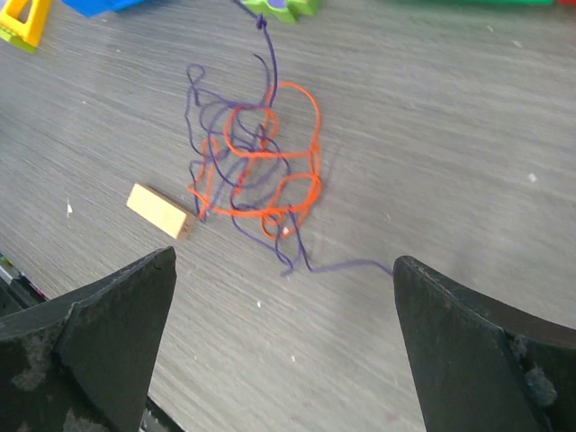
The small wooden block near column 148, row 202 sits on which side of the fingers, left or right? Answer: The answer is left.
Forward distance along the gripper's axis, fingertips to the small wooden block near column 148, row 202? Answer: Approx. 160 mm.
